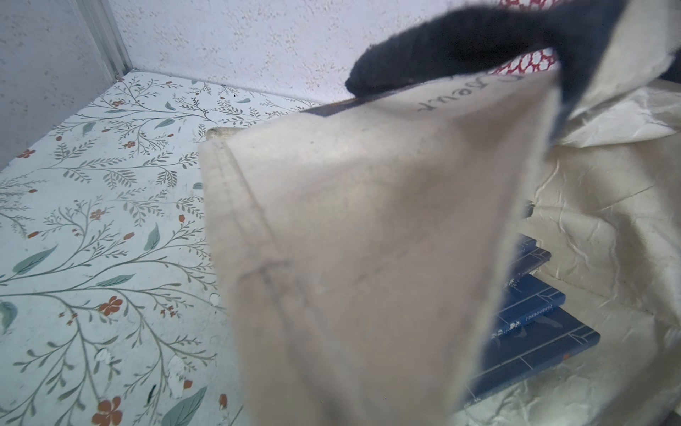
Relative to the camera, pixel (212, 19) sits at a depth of 16.5 in.
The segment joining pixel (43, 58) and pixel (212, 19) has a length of 10.0 in.
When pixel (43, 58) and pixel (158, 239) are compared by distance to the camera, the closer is pixel (158, 239).
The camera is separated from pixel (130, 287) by 8.5 in.
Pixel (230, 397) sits 7.0 in from the camera.
